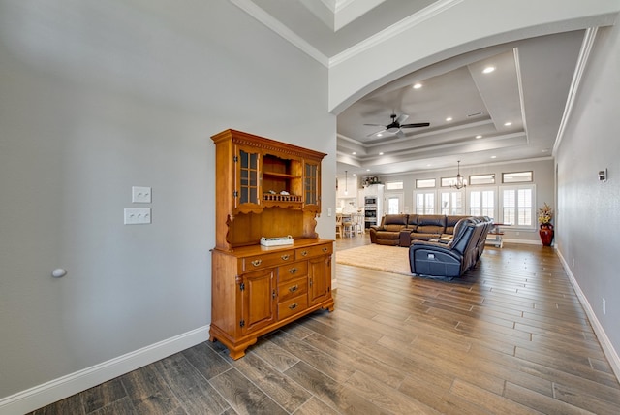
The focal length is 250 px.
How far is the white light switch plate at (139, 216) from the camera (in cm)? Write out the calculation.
Edges: (123, 216), (151, 216)
Actual size ≈ 22.8 cm
Apparent size = 151 − 123 = 28 px
Depth = focal length × actual size / apparent size = 250 × 22.8 / 28 = 203.6 cm
